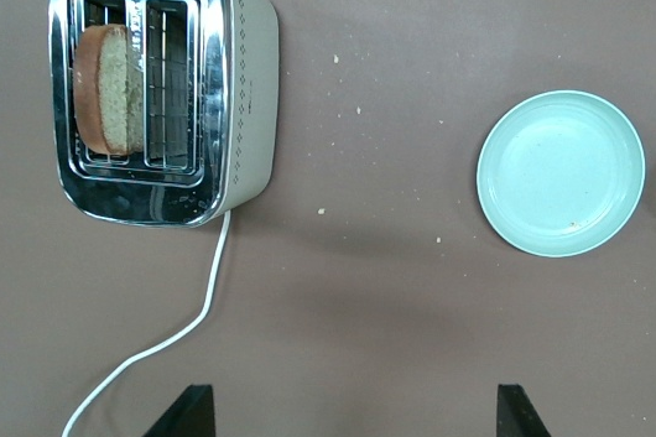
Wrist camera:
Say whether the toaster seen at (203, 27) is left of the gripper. yes
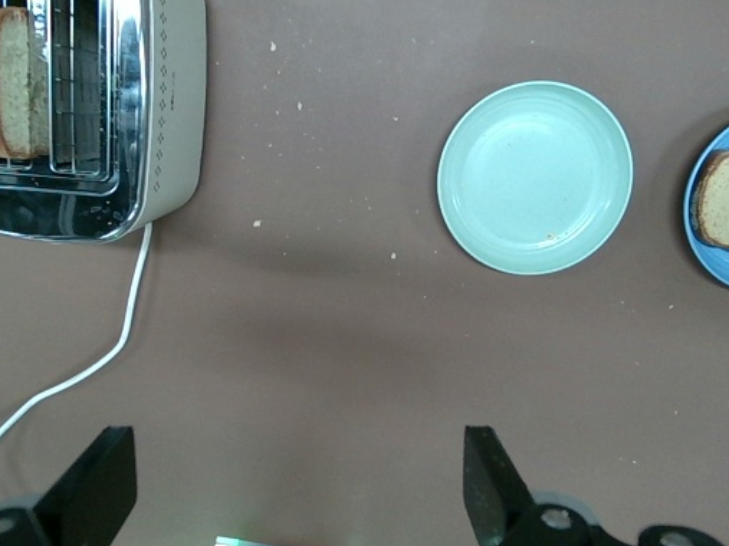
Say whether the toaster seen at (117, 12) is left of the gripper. yes
